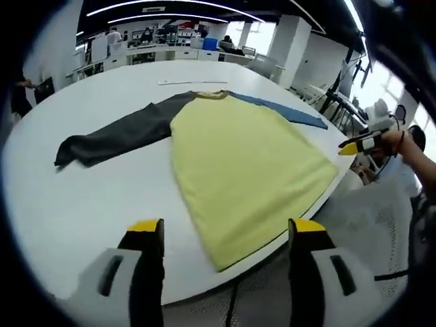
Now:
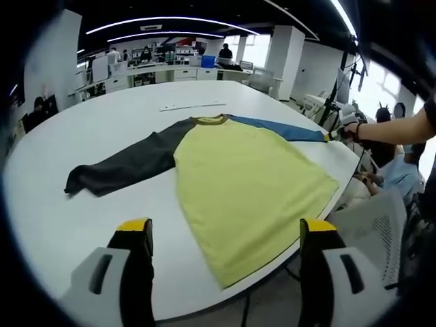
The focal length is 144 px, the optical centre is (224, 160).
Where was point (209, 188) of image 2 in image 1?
[206, 158]
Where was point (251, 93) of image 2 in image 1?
[252, 75]
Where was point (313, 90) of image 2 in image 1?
[315, 82]
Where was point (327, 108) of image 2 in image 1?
[328, 98]
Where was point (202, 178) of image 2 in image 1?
[199, 148]
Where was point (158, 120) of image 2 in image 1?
[156, 93]
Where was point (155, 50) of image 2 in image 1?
[156, 32]
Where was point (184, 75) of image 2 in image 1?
[184, 56]
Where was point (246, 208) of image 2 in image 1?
[245, 182]
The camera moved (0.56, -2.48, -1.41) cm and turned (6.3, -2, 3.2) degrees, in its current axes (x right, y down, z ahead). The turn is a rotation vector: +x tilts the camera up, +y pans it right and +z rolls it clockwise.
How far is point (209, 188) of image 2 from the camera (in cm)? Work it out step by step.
In image 1: (206, 158)
Lens distortion: small
Without the rotation = (206, 158) rotated by (-6.3, 2, -3.2) degrees = (211, 175)
Disparity in y = 175 − 188 = -13 px
Pixels from centre = 175 − 160 = 15 px
Depth = (focal length × move down − pixels from centre × move ahead) ÷ disparity = (144 × (-2.48) − 15 × (-1.41)) ÷ (-13) = (-357.12 − (-21.15)) ÷ (-13) = -335.97 ÷ (-13) = 25.8 cm
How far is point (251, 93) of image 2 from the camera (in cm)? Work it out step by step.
In image 1: (252, 75)
Lens distortion: too large to triangulate
Estimated depth ≈ 89.0 cm
